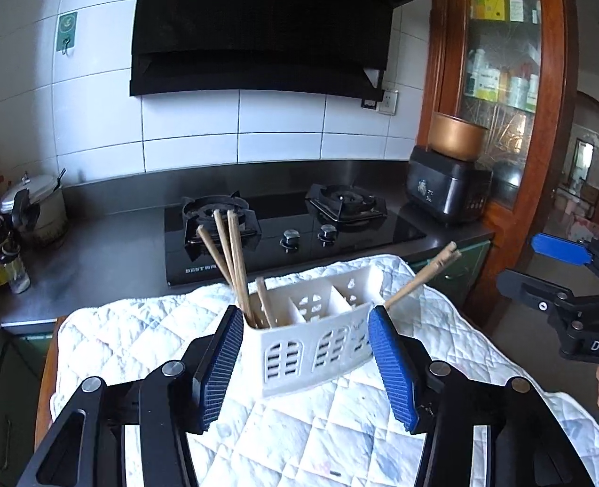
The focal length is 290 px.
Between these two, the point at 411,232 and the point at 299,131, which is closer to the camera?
the point at 411,232

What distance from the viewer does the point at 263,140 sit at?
3.246ft

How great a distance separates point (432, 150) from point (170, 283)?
951 millimetres

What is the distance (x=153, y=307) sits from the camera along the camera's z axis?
18.59 inches

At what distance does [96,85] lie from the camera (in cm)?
64.6

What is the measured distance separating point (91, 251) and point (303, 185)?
790 mm

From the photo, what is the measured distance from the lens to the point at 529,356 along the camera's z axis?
3.908 feet

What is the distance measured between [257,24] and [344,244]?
71.6cm

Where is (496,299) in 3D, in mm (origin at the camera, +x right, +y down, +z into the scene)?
(838, 245, 1013)

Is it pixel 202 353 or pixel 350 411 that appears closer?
pixel 202 353

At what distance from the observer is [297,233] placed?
75.1 centimetres

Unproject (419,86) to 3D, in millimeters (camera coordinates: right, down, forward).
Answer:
(555, -730, 1126)

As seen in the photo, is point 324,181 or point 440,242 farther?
point 324,181

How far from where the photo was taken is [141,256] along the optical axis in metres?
0.65

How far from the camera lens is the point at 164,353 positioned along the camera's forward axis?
1.288ft

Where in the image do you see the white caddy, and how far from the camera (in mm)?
(316, 348), 326 mm

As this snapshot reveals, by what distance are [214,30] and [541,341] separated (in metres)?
2.22

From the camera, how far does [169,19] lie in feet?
1.90
